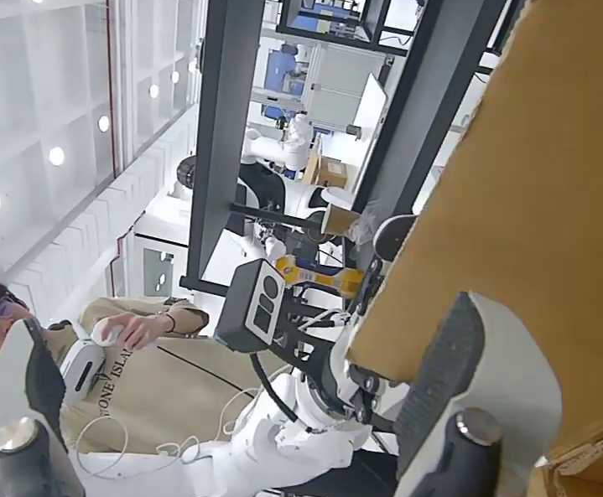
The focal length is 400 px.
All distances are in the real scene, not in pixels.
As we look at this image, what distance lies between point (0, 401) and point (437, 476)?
88 mm

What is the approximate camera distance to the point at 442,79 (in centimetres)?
59.0

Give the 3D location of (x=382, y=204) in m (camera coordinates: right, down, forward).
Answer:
(0.138, -0.072, 0.727)

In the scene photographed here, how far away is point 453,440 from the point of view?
0.07 meters

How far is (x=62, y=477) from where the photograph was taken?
67 millimetres

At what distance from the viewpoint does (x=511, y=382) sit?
7.8 cm

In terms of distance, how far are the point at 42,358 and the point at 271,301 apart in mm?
211

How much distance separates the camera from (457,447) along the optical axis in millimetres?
69

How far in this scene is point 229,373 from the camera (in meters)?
0.78

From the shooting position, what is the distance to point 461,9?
0.58m

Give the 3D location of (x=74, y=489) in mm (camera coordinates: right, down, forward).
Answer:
(-43, 46, 69)

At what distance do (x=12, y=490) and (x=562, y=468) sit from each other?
9.55 inches

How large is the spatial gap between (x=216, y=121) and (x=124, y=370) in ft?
1.70

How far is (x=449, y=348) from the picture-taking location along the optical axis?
89 millimetres

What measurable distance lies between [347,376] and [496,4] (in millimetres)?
475

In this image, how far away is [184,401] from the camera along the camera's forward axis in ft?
2.41

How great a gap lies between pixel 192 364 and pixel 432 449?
0.79 m

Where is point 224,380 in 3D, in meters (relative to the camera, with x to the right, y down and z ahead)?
(-0.152, 0.265, 0.772)
